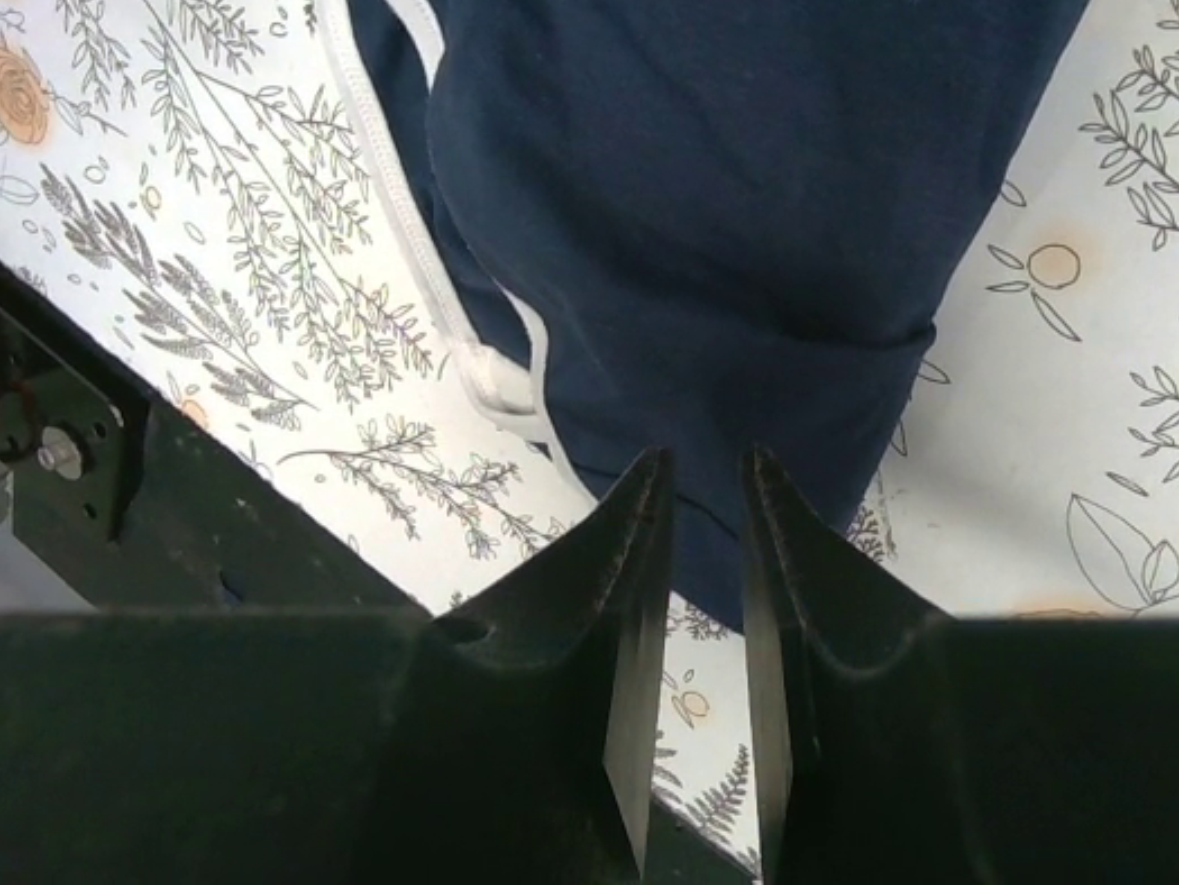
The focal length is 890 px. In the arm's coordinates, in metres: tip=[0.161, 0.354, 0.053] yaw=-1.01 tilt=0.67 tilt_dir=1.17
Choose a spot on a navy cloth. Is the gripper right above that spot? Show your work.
Navy cloth: at (753, 37)
Going straight down, the gripper lands at: (749, 426)
Error right in the image: about -0.001 m
Error up in the image: about 0.069 m
Image right, in the arm's axes = (cos(yaw), sin(yaw)) = (cos(-1.01), sin(-1.01)) = (0.532, -0.847)
Image up, in the arm's axes = (-sin(yaw), cos(yaw)) = (0.847, 0.532)
Move = error right * image right + error up * image up = -0.001 * (0.532, -0.847) + 0.069 * (0.847, 0.532) = (0.058, 0.038) m
Goal = tip + move = (0.161, 0.354) + (0.058, 0.038) = (0.219, 0.392) m
Length of the move = sqrt(0.058^2 + 0.038^2) = 0.069 m
Lined up (within 0.02 m)? 0.069 >= 0.02, so no
